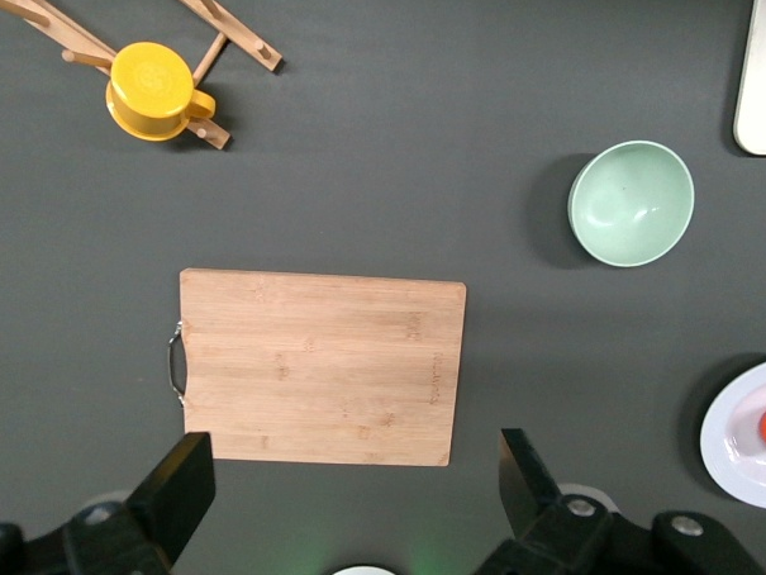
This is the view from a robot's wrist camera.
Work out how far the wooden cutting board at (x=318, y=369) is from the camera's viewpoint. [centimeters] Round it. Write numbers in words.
fifty-nine centimetres
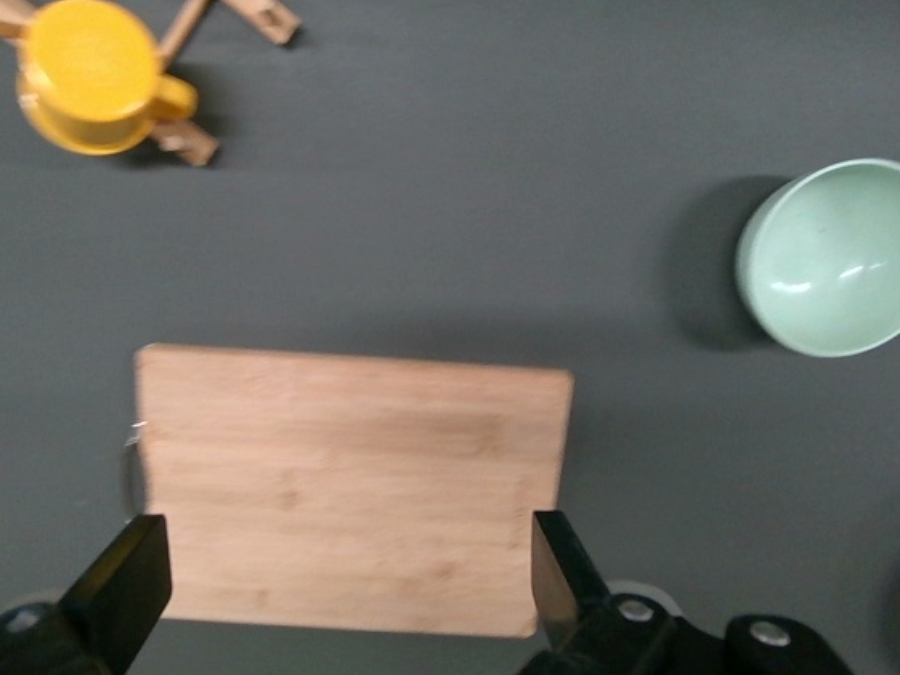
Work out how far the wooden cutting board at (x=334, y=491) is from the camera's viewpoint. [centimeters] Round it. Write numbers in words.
fifty centimetres
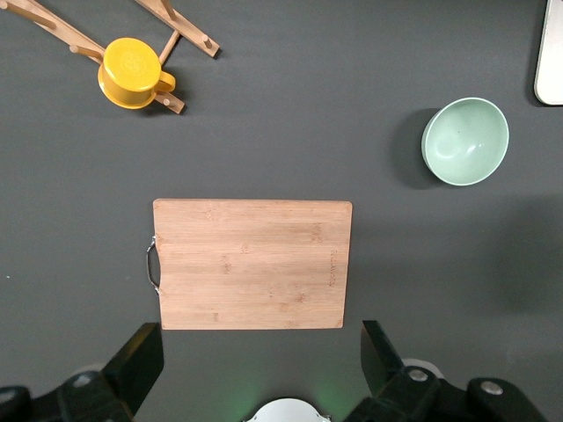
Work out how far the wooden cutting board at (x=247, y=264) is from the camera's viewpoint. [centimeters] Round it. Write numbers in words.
sixty centimetres
